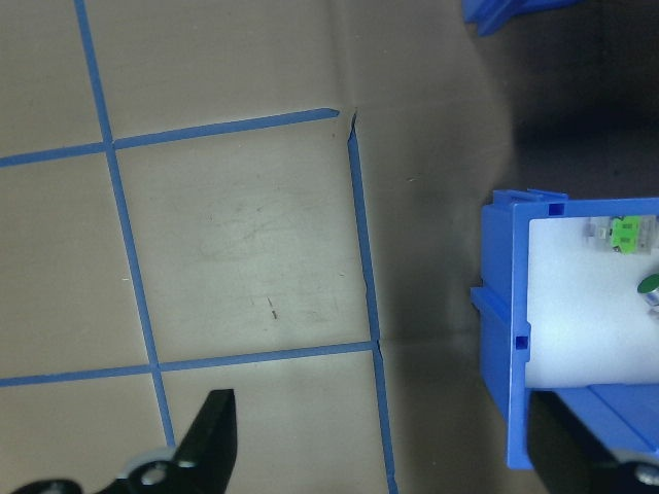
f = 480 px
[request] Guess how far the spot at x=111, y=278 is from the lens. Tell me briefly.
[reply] Maybe 49.3 cm.
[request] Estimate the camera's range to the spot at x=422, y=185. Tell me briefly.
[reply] 45.7 cm from the camera.
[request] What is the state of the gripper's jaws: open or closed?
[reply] Open, holding nothing visible.
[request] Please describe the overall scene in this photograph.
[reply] The photograph looks down on a brown surface, the left part of which is divided into a grid by strips of blue tape. On the right is a blue container with a white interior holding a few small items, including a bright green one, and part of another blue object appears at the top edge. Two dark gripper fingers are visible along the bottom of the image.
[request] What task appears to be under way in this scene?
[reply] The task is not certain, but the setup suggests picking small items from the container and placing them on the taped grid.
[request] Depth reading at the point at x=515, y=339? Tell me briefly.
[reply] About 34.1 cm from the camera.
